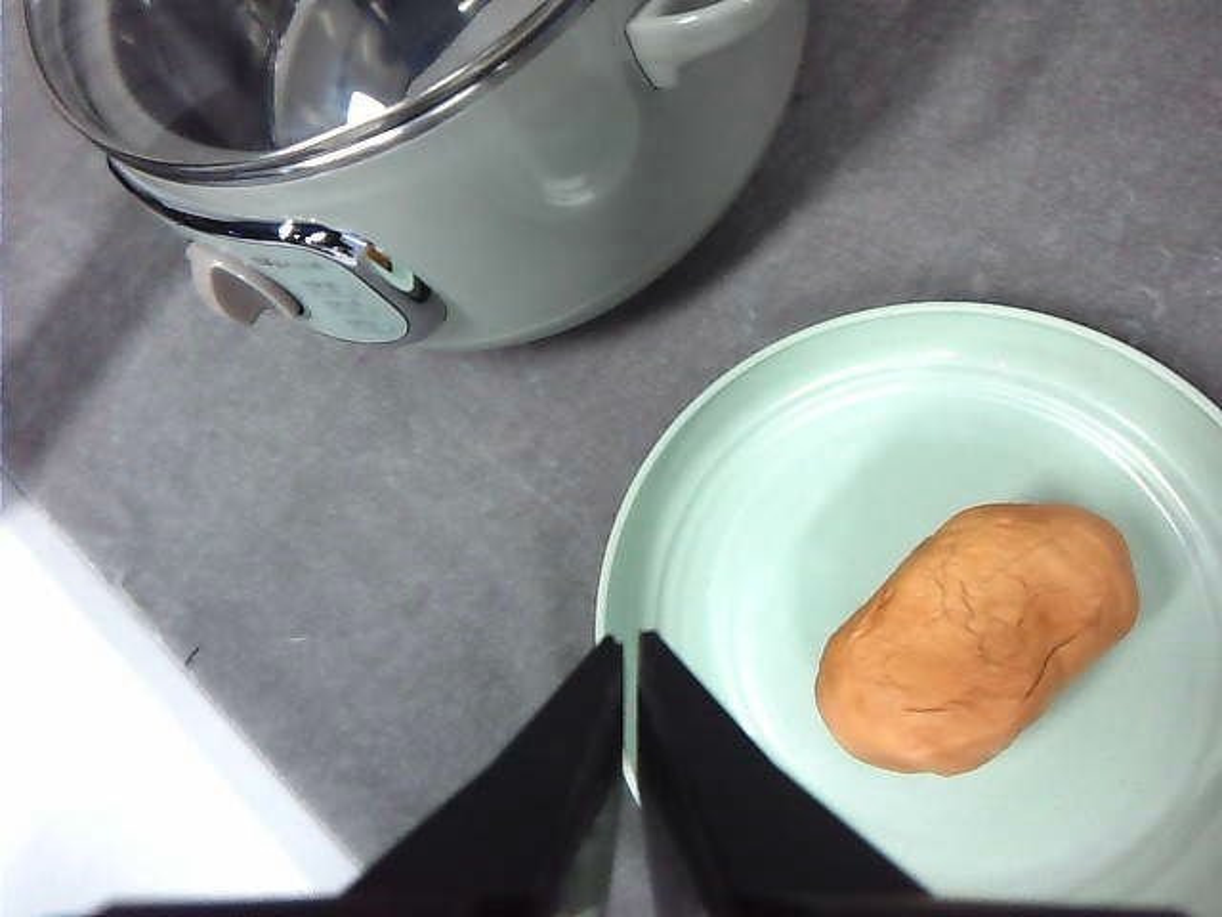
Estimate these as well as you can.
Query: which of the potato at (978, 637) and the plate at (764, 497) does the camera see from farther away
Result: plate
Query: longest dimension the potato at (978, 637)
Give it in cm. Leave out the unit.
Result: 8.8
